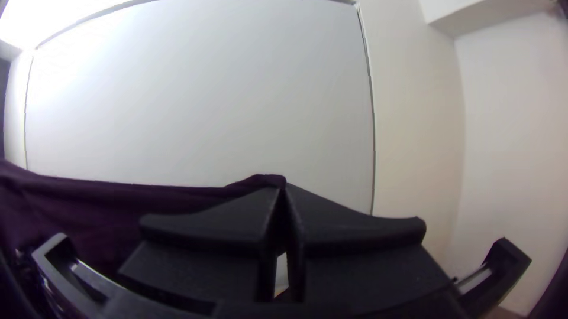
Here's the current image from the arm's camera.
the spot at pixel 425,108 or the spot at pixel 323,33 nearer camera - the spot at pixel 323,33
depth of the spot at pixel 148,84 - 58.4cm
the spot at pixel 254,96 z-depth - 69.4cm
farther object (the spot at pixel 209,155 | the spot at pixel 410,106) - the spot at pixel 410,106
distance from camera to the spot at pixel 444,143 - 101.4cm
